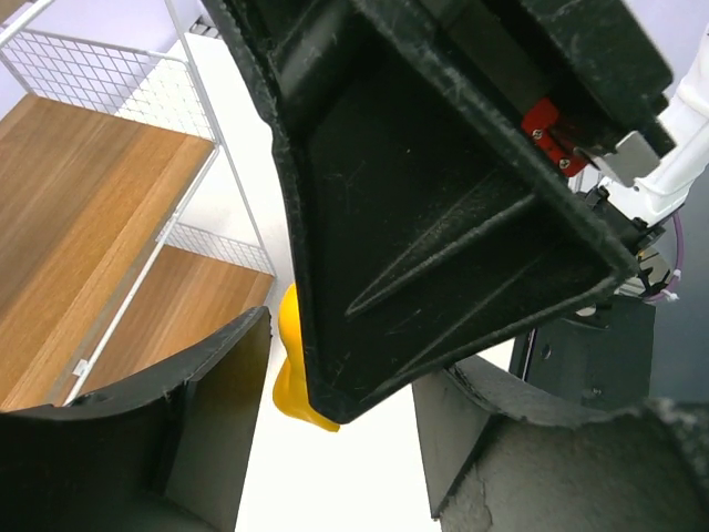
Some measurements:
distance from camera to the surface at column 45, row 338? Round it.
11 inches

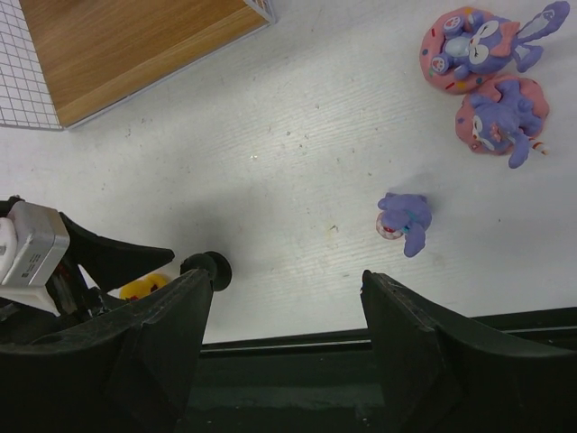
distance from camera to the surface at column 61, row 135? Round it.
18 inches

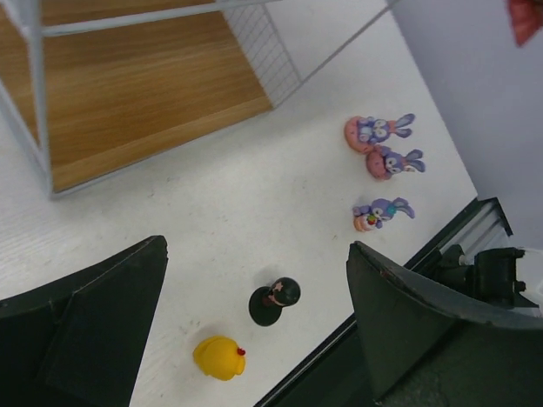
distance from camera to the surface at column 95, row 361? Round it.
4 inches

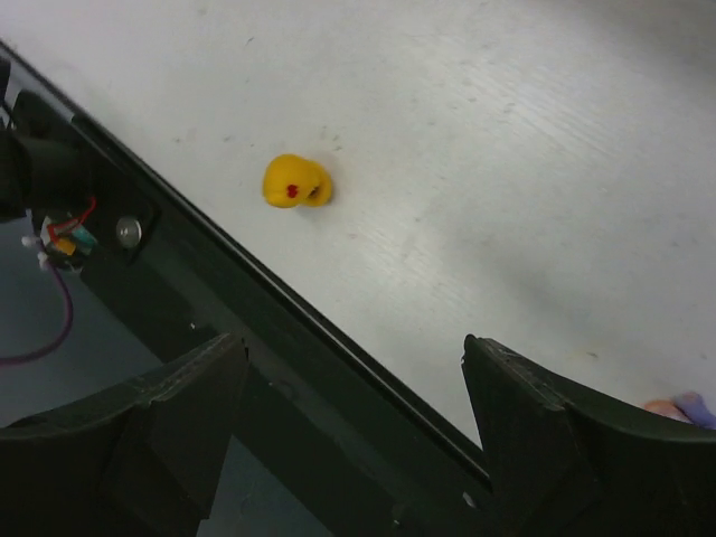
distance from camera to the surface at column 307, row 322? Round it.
14 inches

